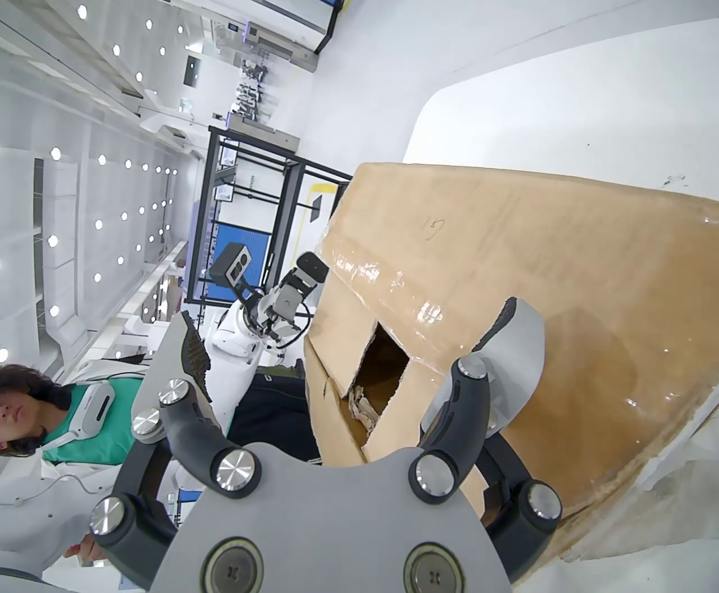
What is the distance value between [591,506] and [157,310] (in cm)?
582.6

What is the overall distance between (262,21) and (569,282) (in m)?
4.847

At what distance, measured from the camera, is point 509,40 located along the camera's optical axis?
1085 mm

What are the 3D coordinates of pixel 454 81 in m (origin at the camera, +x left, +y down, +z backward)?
(-0.600, -1.120, -1.378)

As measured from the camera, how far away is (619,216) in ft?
0.308

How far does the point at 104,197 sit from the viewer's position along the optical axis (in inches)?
177.82

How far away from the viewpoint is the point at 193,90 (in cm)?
451.7

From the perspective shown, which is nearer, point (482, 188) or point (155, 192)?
point (482, 188)

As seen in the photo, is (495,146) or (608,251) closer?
(608,251)

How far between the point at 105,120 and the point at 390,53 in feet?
15.726

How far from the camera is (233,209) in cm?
326.3

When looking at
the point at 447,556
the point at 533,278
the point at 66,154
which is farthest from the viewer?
the point at 66,154

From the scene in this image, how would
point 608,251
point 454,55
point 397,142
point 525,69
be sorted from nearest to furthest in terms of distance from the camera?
point 608,251 → point 525,69 → point 454,55 → point 397,142

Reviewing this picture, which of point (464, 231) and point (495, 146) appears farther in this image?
point (495, 146)

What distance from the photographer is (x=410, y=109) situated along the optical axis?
5.706 ft

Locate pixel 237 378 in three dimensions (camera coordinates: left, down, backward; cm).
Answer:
(21.1, 17.4, -54.3)

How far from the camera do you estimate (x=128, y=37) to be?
3750mm

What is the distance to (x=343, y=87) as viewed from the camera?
2941mm

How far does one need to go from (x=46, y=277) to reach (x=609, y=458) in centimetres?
569.3

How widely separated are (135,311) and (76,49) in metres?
3.916

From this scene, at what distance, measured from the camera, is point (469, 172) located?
0.534 feet

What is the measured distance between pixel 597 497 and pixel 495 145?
0.370m

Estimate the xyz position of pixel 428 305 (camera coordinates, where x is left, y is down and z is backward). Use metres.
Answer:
(-0.052, 0.010, -0.167)
